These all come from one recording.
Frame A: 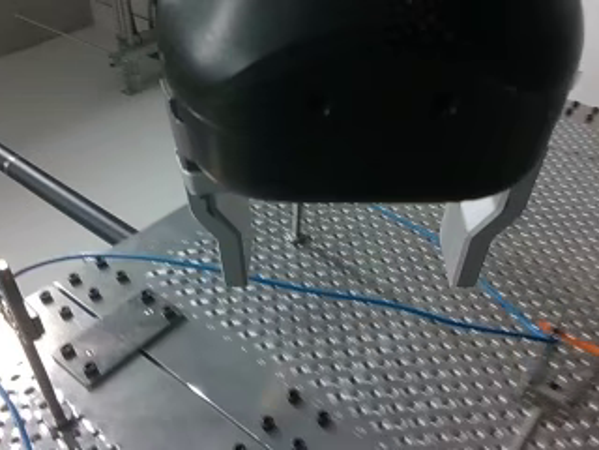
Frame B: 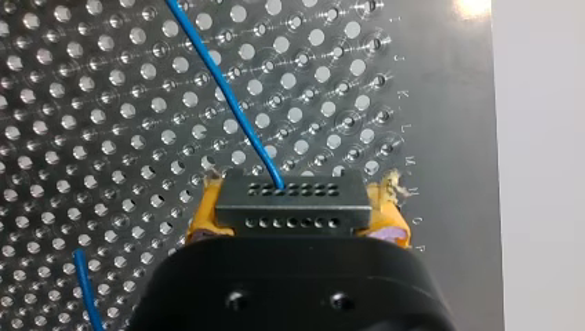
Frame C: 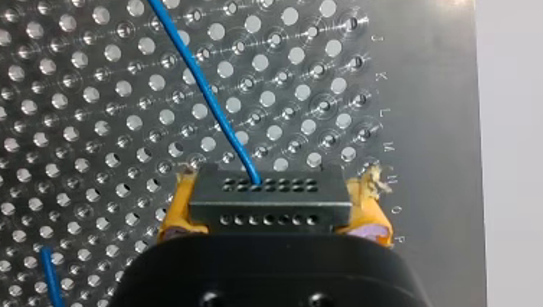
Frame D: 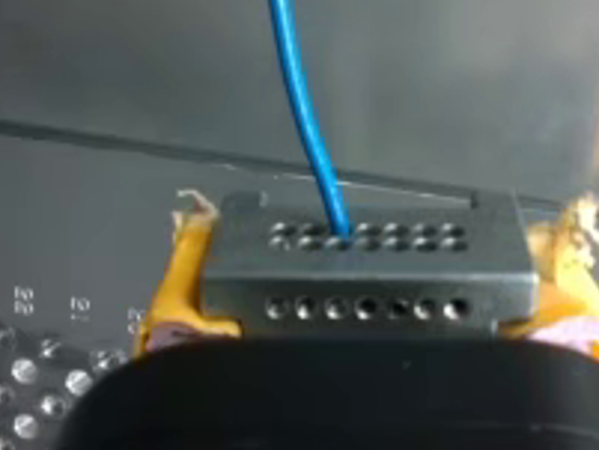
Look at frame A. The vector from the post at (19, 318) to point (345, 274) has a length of 31.0 cm.
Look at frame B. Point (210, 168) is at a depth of 26.2 cm.
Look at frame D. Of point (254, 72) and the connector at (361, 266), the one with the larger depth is point (254, 72).
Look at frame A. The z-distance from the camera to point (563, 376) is 47.4 cm.
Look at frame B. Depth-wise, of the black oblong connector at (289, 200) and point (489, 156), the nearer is the black oblong connector at (289, 200).
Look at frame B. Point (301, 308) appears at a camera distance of 7.1 cm.
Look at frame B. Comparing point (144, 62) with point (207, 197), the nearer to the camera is point (207, 197).
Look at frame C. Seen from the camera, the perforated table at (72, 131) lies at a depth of 26.0 cm.
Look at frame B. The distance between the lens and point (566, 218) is 26.4 cm.
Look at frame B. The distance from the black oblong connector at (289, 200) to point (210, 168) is 15.2 cm.
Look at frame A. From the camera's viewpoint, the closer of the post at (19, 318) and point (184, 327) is the post at (19, 318).
